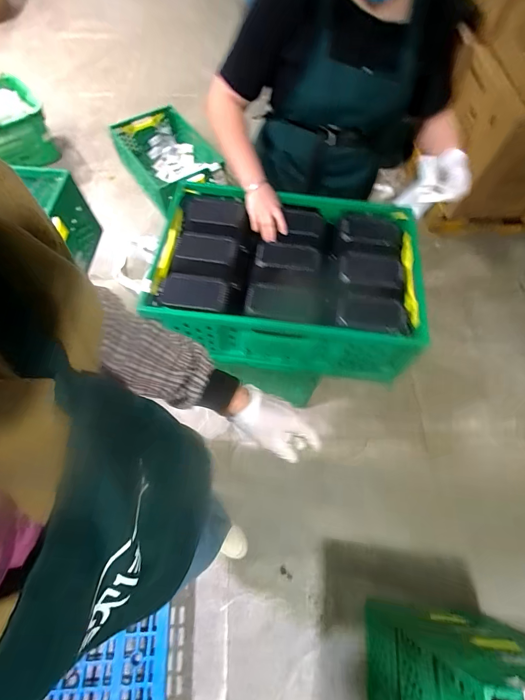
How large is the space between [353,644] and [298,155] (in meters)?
1.512

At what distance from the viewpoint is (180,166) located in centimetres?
214.9

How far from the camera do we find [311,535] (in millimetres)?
1301

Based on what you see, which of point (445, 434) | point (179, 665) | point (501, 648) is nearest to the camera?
point (501, 648)

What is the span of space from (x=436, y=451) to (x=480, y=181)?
4.153ft

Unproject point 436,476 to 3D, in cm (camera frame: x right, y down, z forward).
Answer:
(69.3, 50.4, 136.2)

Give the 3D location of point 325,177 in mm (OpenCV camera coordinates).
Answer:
(163, -444, 861)

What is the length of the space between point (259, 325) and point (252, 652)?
114.8cm

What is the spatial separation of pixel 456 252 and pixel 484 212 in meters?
0.240

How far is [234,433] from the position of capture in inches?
56.62

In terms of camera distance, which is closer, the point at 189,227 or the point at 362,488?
the point at 189,227

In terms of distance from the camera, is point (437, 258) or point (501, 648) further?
point (437, 258)

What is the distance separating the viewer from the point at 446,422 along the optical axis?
151.1 centimetres

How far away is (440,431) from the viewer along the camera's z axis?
4.883 feet

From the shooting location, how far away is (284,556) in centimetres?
126.9

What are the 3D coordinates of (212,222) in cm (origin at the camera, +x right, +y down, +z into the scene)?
(-12.6, -32.2, 84.2)

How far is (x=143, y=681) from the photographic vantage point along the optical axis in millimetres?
1026

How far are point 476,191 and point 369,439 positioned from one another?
1.315 metres

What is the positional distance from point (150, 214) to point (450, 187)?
1.685 meters

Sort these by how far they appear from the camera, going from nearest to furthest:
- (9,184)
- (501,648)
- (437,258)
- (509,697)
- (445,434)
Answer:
(9,184) < (509,697) < (501,648) < (445,434) < (437,258)

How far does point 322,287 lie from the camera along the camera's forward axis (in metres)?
0.770

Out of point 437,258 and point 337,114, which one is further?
point 437,258

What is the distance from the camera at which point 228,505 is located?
1.330 m
